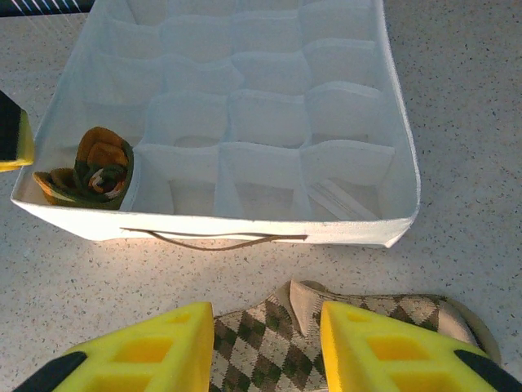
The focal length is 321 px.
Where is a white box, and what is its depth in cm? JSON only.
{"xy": [391, 123], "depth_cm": 27.5}
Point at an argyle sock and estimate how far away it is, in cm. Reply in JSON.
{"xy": [272, 345], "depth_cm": 28.4}
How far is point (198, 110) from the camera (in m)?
0.32
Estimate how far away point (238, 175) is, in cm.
30.9
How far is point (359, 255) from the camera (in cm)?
31.9
